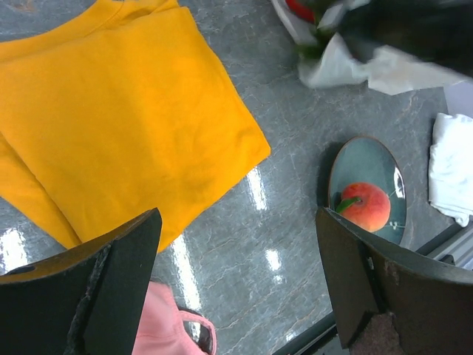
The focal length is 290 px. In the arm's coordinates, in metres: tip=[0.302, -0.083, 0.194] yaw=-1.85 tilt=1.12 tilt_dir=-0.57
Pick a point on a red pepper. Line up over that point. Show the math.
Red pepper: pixel (301, 12)
Going straight down, the gripper lands at: (153, 220)
Gap right in the picture ~ 0.208 m
Gap up in the picture ~ 0.317 m
Picture right, in the arm's axes = (cos(yaw), sin(yaw)) = (cos(-1.85), sin(-1.85)) = (-0.276, -0.961)
Picture up, in the arm's axes = (-sin(yaw), cos(yaw)) = (0.961, -0.276)
Move = gap right * picture right + gap up * picture up = 0.208 * (-0.276, -0.961) + 0.317 * (0.961, -0.276) = (0.247, -0.287) m
New position = tip + move = (0.302, -0.083) + (0.247, -0.287) = (0.549, -0.370) m
Distance to move = sqrt(0.247**2 + (-0.287)**2) = 0.379 m
Lined up already (within 0.02 m)? 0.379 >= 0.02, so no
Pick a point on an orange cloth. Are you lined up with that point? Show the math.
Orange cloth: pixel (126, 120)
Going straight down, the gripper lands at: (153, 220)
Gap right in the picture ~ -0.035 m
Gap up in the picture ~ 0.099 m
Picture right, in the arm's axes = (cos(yaw), sin(yaw)) = (cos(-1.85), sin(-1.85)) = (-0.276, -0.961)
Picture up, in the arm's axes = (-sin(yaw), cos(yaw)) = (0.961, -0.276)
Move = gap right * picture right + gap up * picture up = -0.035 * (-0.276, -0.961) + 0.099 * (0.961, -0.276) = (0.105, 0.006) m
New position = tip + move = (0.302, -0.083) + (0.105, 0.006) = (0.407, -0.077) m
Distance to move = sqrt(0.105**2 + 0.006**2) = 0.105 m
Lined up (within 0.02 m)? 0.105 >= 0.02, so no
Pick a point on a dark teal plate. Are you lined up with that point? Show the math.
Dark teal plate: pixel (363, 160)
Going straight down, the gripper lands at: (153, 220)
Gap right in the picture ~ 0.351 m
Gap up in the picture ~ 0.102 m
Picture right, in the arm's axes = (cos(yaw), sin(yaw)) = (cos(-1.85), sin(-1.85)) = (-0.276, -0.961)
Picture up, in the arm's axes = (-sin(yaw), cos(yaw)) = (0.961, -0.276)
Move = gap right * picture right + gap up * picture up = 0.351 * (-0.276, -0.961) + 0.102 * (0.961, -0.276) = (0.001, -0.365) m
New position = tip + move = (0.302, -0.083) + (0.001, -0.365) = (0.303, -0.448) m
Distance to move = sqrt(0.001**2 + (-0.365)**2) = 0.365 m
Lined up (within 0.02 m)? 0.365 >= 0.02, so no
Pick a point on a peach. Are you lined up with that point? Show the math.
Peach: pixel (365, 205)
Going straight down, the gripper lands at: (153, 220)
Gap right in the picture ~ 0.283 m
Gap up in the picture ~ 0.022 m
Picture right, in the arm's axes = (cos(yaw), sin(yaw)) = (cos(-1.85), sin(-1.85)) = (-0.276, -0.961)
Picture up, in the arm's axes = (-sin(yaw), cos(yaw)) = (0.961, -0.276)
Move = gap right * picture right + gap up * picture up = 0.283 * (-0.276, -0.961) + 0.022 * (0.961, -0.276) = (-0.057, -0.278) m
New position = tip + move = (0.302, -0.083) + (-0.057, -0.278) = (0.245, -0.361) m
Distance to move = sqrt((-0.057)**2 + (-0.278)**2) = 0.284 m
Lined up (within 0.02 m)? 0.284 >= 0.02, so no
